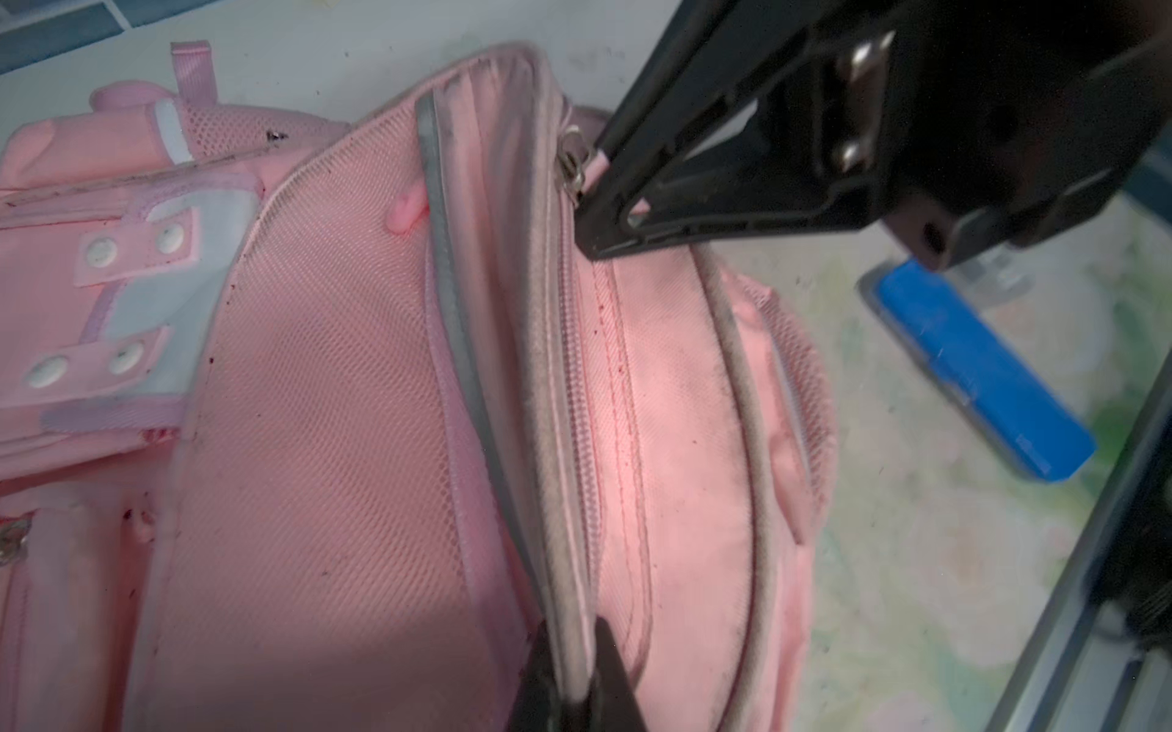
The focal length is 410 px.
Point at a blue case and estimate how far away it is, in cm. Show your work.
Position in the image: (970, 362)
Endpoints: (949, 393), (1002, 343)
Size in the image = sqrt((1002 - 949)^2 + (393 - 343)^2) = 73 px
Actual size ≈ 5.0 cm
Distance from the camera = focal length * actual size / size in the image = 410 * 5.0 / 73 = 28.1 cm
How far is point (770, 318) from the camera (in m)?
0.135
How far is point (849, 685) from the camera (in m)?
0.216
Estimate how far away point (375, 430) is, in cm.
11.4
